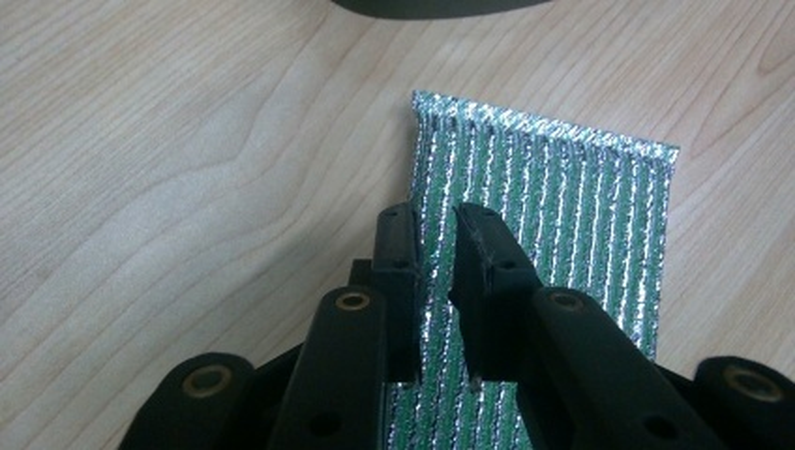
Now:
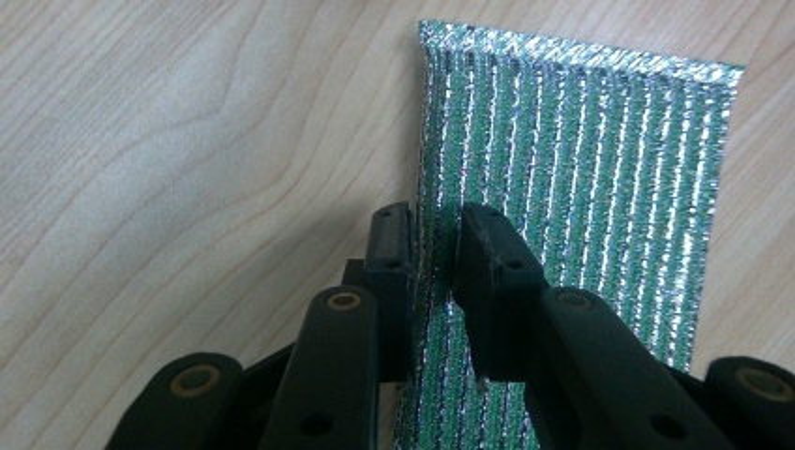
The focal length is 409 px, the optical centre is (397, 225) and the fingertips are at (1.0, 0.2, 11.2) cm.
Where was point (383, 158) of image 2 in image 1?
[372, 204]
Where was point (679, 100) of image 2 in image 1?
[627, 168]
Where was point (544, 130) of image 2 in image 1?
[514, 183]
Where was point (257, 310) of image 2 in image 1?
[249, 333]
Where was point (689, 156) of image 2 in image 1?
[638, 215]
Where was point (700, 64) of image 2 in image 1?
[644, 143]
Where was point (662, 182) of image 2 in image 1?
[617, 236]
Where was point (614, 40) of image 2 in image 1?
[573, 118]
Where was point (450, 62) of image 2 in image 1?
[437, 124]
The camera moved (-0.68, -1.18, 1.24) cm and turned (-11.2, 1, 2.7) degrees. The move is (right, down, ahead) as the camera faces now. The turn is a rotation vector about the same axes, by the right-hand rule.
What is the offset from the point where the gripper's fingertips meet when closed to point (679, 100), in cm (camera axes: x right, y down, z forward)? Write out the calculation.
Match in image 1: (627, 168)
Lens distortion: small
With the camera's turn undone = (627, 168) rotated by (11.2, -1, -2.7) degrees = (624, 73)
Shift in x = 624 - 679 = -55 px
Pixels from centre = 624 - 397 = 227 px
Depth = (focal length · move right - pixels from centre · move ahead) / shift = (409 · (-0.68) - 227 · 1.24) / (-55) = (-278.12 - 281.48) / (-55) = -559.6 / (-55) = 10.2 cm
Right of the camera = (x - centre x) · depth / focal length = (679 - 397) · 10.2 / 409 = 7.0 cm
Down from the camera = (y - centre y) · depth / focal length = (100 - 225) · 10.2 / 409 = -3.1 cm
From the fingertips = (right, down, depth) - fingertips = (7.0, -3.1, 10.2) - (1.0, 0.2, 11.2) = (6.0, -3.3, -1.0) cm
If I closed now, would that point be between the fingertips? no
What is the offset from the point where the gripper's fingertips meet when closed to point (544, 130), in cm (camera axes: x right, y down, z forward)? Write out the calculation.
Match in image 1: (514, 183)
Lens distortion: small
With the camera's turn undone = (514, 183) rotated by (11.2, -1, -2.7) degrees = (507, 94)
Shift in x = 507 - 544 = -37 px
Pixels from centre = 507 - 397 = 110 px
Depth = (focal length · move right - pixels from centre · move ahead) / shift = (409 · (-0.68) - 110 · 1.24) / (-37) = (-278.12 - 136.4) / (-37) = -414.52 / (-37) = 11.2 cm
Right of the camera = (x - centre x) · depth / focal length = (544 - 397) · 11.2 / 409 = 4.0 cm
Down from the camera = (y - centre y) · depth / focal length = (130 - 225) · 11.2 / 409 = -2.6 cm
From the fingertips = (right, down, depth) - fingertips = (4.0, -2.6, 11.2) - (1.0, 0.2, 11.2) = (3.0, -2.8, 0.0) cm
If I closed now, would that point be between the fingertips? no
